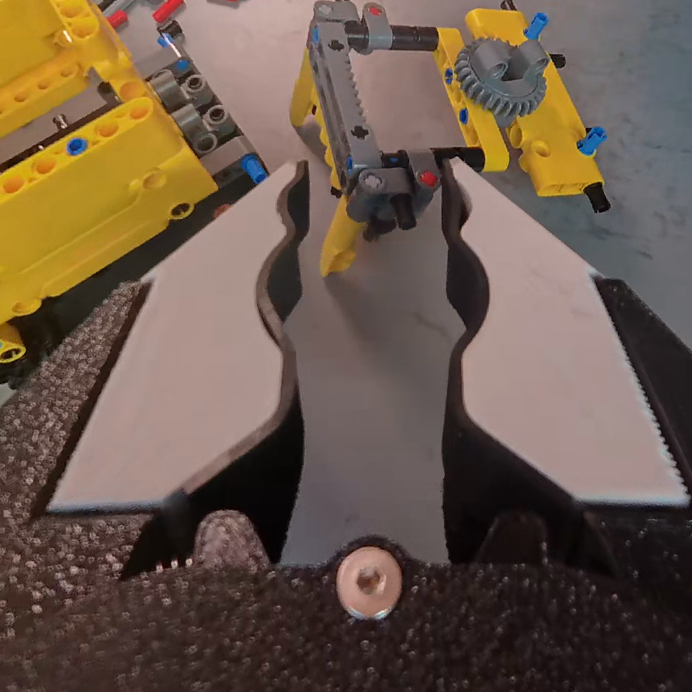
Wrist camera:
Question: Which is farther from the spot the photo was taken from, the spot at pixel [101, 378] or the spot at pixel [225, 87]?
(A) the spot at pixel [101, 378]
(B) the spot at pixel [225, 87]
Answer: (B) the spot at pixel [225, 87]

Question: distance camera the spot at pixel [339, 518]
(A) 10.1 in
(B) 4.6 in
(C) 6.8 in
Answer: (C) 6.8 in

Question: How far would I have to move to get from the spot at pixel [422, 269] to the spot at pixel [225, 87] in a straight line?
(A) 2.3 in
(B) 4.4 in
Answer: (B) 4.4 in

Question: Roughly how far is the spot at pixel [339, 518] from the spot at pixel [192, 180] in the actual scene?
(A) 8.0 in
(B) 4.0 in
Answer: (B) 4.0 in

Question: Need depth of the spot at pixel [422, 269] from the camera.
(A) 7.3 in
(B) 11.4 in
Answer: (A) 7.3 in

